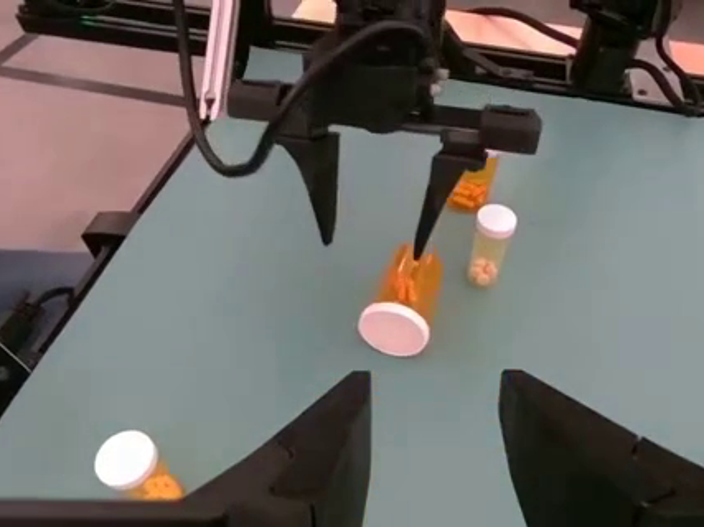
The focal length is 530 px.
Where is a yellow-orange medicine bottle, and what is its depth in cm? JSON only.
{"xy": [134, 471], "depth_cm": 24.3}
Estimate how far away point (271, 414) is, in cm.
32.8
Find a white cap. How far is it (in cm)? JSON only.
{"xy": [393, 326], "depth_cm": 33.5}
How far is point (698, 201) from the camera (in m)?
0.45
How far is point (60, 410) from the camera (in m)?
0.32
